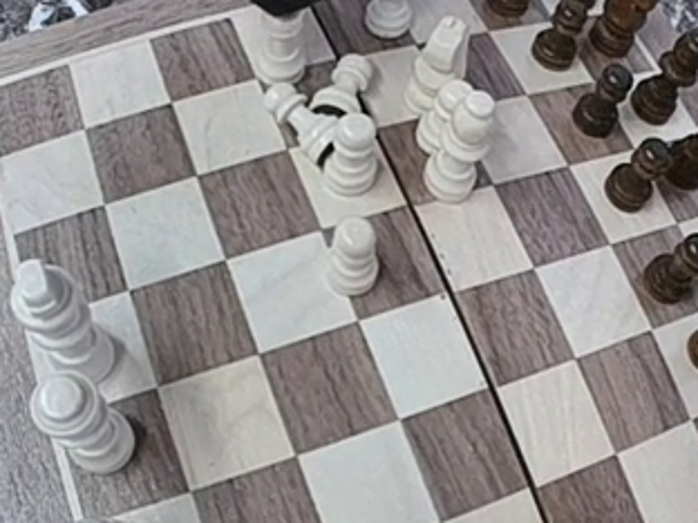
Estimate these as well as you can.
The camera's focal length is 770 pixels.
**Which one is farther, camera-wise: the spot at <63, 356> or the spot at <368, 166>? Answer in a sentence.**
As for the spot at <63, 356> and the spot at <368, 166>, the farther away is the spot at <368, 166>.

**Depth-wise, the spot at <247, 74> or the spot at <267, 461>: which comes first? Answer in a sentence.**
The nearer to the camera, of the spot at <247, 74> and the spot at <267, 461>, is the spot at <267, 461>.

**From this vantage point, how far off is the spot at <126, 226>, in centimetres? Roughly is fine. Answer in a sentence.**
The spot at <126, 226> is at a depth of 22 centimeters.

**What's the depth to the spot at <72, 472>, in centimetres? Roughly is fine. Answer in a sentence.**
From the viewpoint of this photo, the spot at <72, 472> is 19 centimeters away.

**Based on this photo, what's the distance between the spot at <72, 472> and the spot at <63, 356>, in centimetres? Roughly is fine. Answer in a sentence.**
Measured point to point, the spot at <72, 472> and the spot at <63, 356> are 3 centimeters apart.

